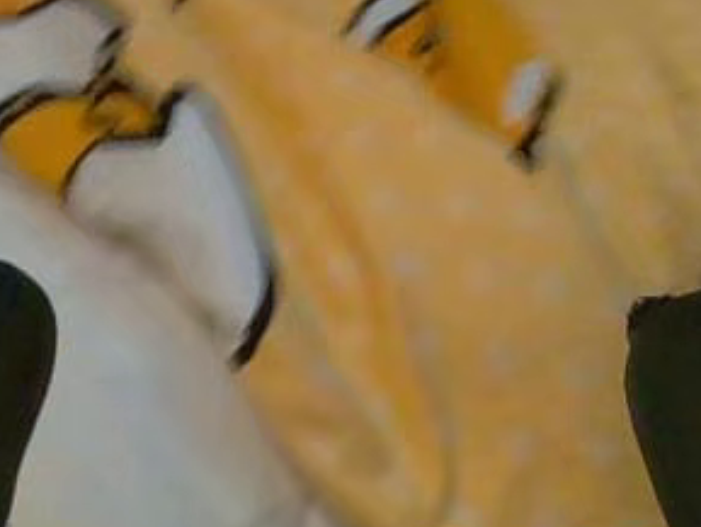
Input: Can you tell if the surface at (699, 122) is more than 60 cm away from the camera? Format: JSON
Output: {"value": false}
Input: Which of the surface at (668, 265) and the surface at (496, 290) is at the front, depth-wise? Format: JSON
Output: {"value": "surface at (496, 290)"}
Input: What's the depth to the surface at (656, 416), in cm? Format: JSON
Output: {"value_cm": 10.0}
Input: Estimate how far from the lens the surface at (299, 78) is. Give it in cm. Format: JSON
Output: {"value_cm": 37.5}
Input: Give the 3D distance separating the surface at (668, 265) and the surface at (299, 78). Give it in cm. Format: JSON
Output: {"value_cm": 16.0}
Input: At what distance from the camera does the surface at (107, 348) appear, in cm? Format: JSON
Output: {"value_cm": 34.3}
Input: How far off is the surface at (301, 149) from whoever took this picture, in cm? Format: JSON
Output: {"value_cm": 35.6}
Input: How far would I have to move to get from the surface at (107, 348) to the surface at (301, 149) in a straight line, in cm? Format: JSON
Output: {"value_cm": 10.0}
